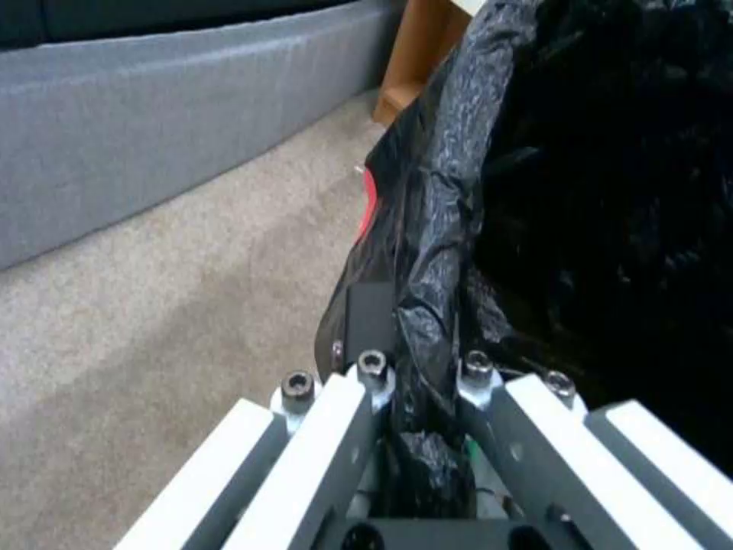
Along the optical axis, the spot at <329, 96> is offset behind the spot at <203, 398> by 39.2 centimetres.
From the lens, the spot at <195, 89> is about 51.1 centimetres away.
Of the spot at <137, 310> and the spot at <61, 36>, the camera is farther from the spot at <137, 310>.
